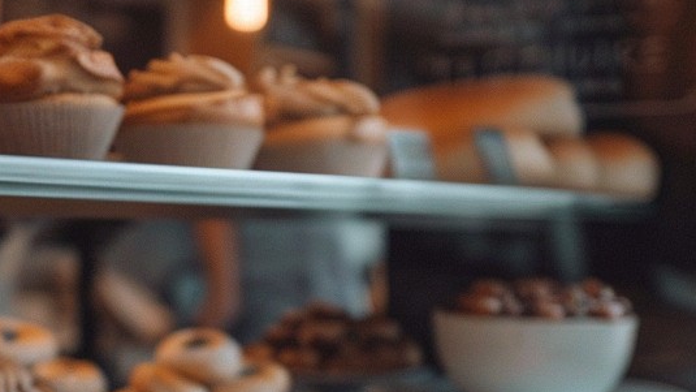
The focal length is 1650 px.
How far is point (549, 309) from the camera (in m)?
0.95
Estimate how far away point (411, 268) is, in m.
1.18
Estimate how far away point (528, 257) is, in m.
1.14
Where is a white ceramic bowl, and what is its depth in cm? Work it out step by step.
Location: (535, 360)
Endpoints: (437, 356), (629, 361)
Apparent size = sqrt((629 - 437)**2 + (361 - 356)**2) = 192 px
Real size ~ 11.2 cm
Distance = focal length * real size / apparent size = 1650 * 11.2 / 192 = 96.2 cm
